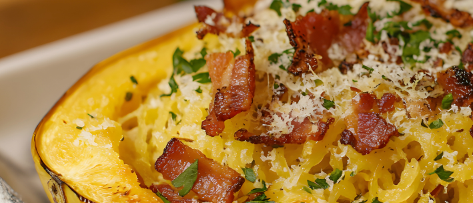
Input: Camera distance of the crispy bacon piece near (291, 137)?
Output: About 5.5 in.
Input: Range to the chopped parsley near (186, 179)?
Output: About 5.5 in.
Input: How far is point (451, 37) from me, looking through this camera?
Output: About 7.3 in.
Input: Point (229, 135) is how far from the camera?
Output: About 5.8 in.
